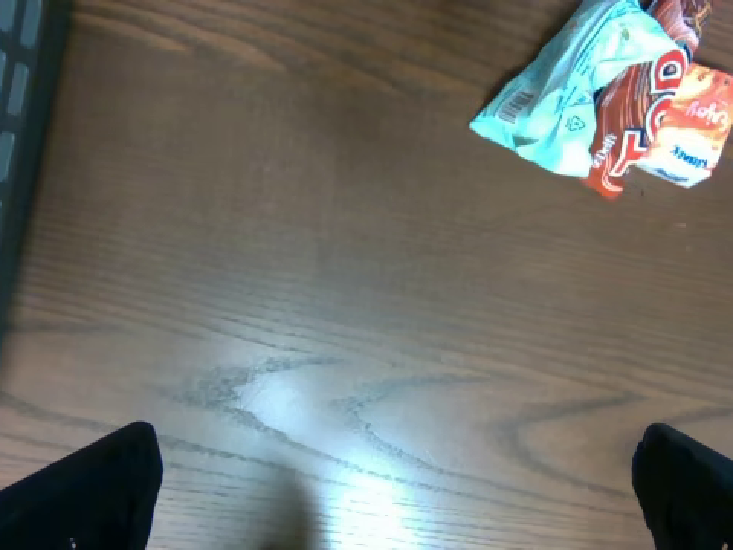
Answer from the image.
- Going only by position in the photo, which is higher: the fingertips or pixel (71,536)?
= the fingertips
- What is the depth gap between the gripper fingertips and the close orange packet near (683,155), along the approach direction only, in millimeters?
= 246
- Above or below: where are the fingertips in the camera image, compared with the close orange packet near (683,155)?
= below
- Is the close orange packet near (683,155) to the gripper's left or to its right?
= right
